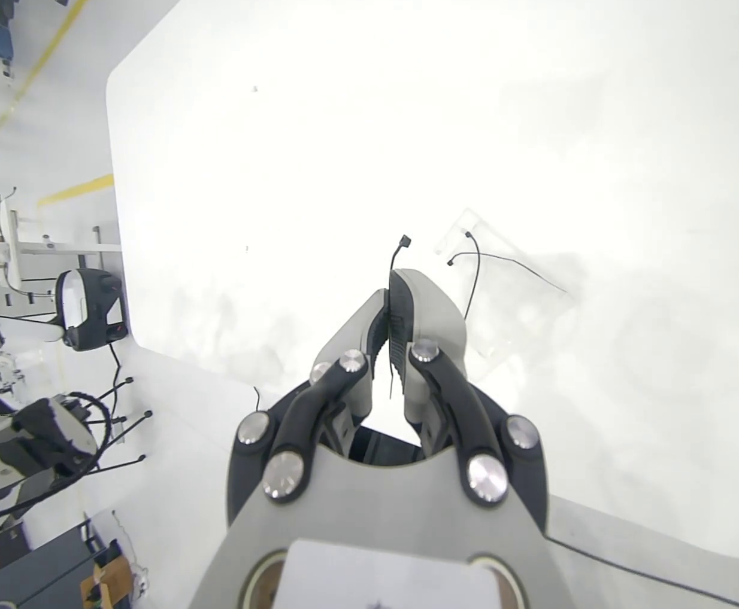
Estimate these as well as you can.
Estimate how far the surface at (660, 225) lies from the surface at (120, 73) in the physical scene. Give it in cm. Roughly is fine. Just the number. 88
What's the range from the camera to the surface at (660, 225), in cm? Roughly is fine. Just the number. 15
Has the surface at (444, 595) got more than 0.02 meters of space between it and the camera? Yes
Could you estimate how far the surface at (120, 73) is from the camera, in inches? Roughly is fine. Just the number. 21
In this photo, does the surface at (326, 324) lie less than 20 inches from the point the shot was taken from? Yes
